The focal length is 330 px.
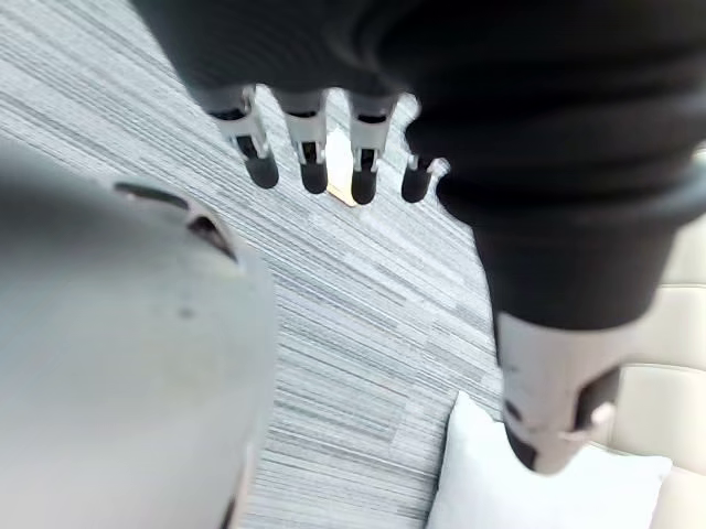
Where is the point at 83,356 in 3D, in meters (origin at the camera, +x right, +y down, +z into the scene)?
(-0.124, 0.036, 0.148)

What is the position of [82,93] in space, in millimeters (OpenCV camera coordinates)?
(-373, -242, 443)

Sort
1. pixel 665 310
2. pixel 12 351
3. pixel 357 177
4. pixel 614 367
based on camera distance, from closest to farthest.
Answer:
pixel 614 367, pixel 12 351, pixel 357 177, pixel 665 310

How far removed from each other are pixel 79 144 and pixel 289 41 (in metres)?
0.532

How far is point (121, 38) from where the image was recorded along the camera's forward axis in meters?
0.470

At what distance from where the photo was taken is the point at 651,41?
0.116ft

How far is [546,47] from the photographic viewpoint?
3.8 cm

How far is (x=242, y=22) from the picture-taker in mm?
62

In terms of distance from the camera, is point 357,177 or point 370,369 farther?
point 370,369

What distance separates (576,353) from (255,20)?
8.5 cm

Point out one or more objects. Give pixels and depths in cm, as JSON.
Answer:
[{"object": "white cushion", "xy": [530, 497], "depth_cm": 57.1}]

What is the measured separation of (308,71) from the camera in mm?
71

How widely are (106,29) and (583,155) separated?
0.656 m

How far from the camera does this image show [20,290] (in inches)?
5.46

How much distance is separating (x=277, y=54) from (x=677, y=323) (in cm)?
88.3

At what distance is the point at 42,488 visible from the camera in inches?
4.65

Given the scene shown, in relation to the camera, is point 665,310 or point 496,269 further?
point 665,310

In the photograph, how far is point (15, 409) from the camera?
0.386 feet
